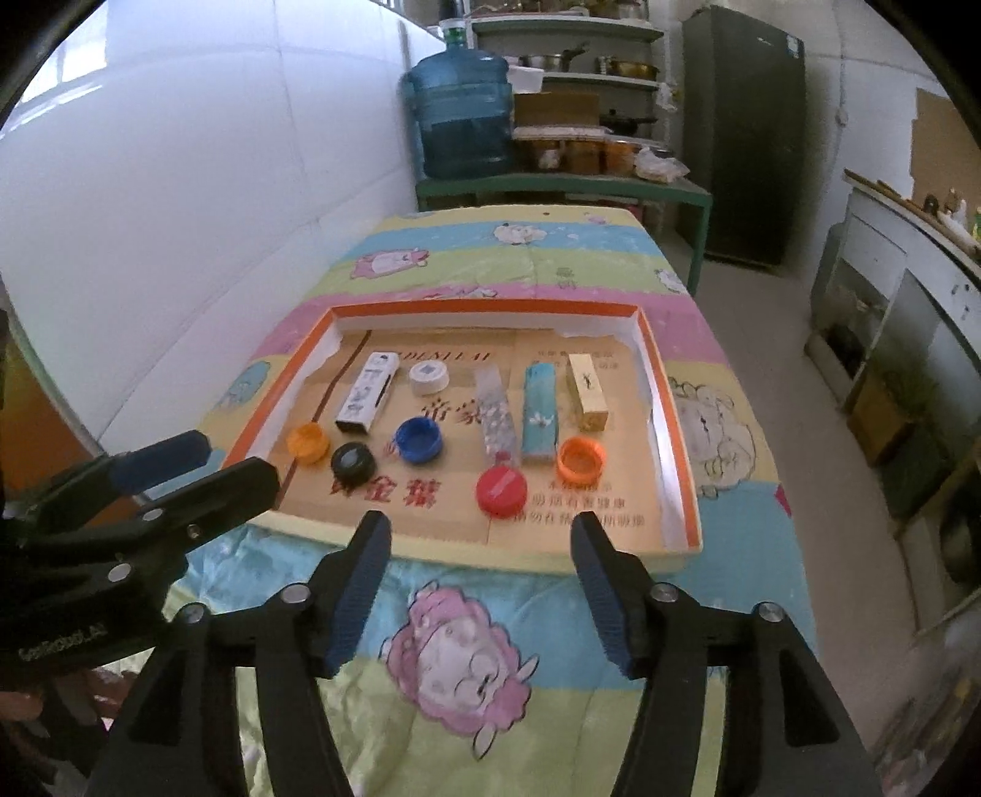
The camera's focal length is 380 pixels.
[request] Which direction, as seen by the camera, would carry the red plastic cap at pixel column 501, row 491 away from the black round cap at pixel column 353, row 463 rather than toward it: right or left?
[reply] right
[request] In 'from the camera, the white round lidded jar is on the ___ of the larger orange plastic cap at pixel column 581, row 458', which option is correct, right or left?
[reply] left
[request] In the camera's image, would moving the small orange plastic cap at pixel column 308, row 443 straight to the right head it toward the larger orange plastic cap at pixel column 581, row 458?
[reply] yes
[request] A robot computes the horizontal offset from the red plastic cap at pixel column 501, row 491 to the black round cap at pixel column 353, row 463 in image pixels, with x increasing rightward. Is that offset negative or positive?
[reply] negative
